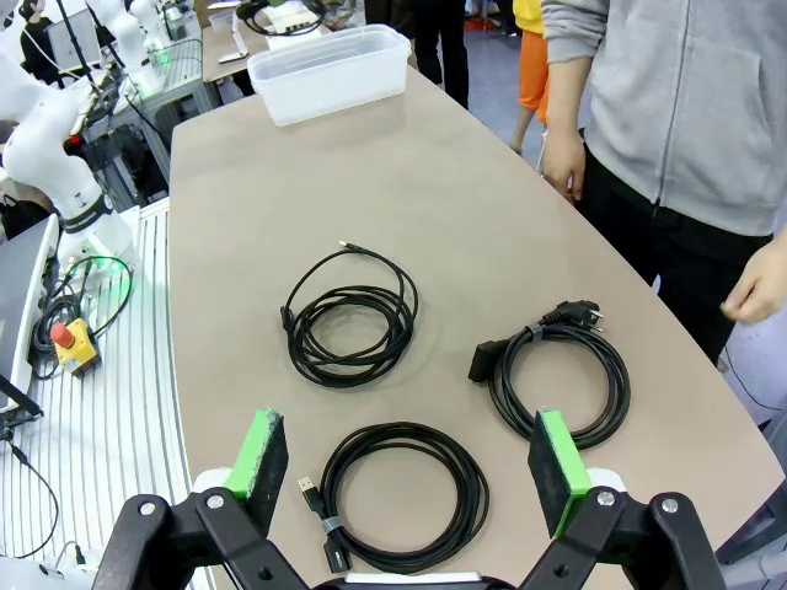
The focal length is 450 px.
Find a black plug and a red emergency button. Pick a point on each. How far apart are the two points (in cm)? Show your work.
Black plug: pixel (487, 353), depth ≈ 44.5 cm
Red emergency button: pixel (58, 332), depth ≈ 63.6 cm
Difference across the image ≈ 69.8 cm
Depth difference = 63.6 - 44.5 = 19.1 cm
Straight-line distance = √(difference across the image² + depth difference²) = √(69.8² + 19.1²) = 72.4 cm
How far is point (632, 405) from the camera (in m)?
0.426
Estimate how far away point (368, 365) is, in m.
0.493
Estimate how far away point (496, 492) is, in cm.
39.3
